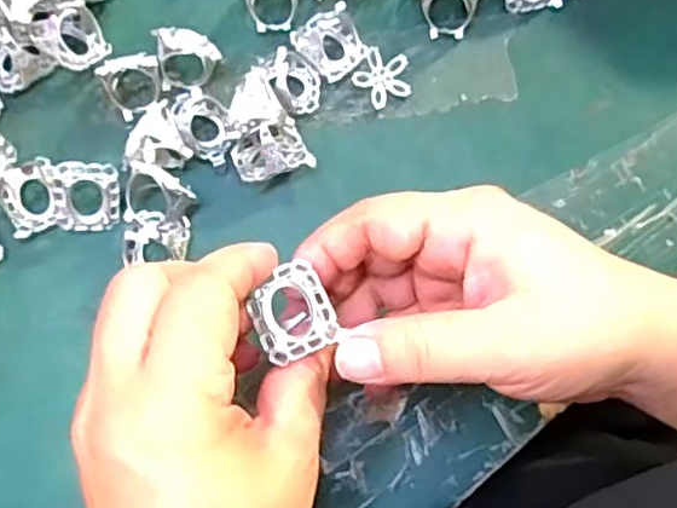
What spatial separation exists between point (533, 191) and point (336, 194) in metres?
0.087

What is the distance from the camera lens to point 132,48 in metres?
0.338

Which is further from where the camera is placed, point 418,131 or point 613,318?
point 418,131

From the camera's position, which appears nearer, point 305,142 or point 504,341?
point 504,341

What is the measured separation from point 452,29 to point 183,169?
13.8 centimetres

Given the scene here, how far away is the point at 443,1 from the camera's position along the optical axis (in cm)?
33.7

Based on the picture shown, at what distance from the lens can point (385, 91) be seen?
32.7 centimetres

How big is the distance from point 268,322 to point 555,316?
9.0 cm

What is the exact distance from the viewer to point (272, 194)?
319mm

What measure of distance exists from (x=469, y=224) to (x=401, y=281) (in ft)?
0.159

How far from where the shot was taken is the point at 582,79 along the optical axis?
331mm

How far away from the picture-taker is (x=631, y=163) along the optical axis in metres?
0.319

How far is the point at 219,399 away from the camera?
198 millimetres

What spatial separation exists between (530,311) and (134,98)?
0.208 meters

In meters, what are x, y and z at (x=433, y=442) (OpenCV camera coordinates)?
(0.039, 0.076, 0.289)

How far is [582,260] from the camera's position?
9.02 inches

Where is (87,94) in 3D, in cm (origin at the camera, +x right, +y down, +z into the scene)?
(-11.2, -7.1, 33.3)

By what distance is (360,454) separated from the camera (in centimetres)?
28.8

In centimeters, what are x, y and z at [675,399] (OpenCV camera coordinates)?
(11.3, 4.9, 23.8)

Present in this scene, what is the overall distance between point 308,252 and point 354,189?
8.0 cm
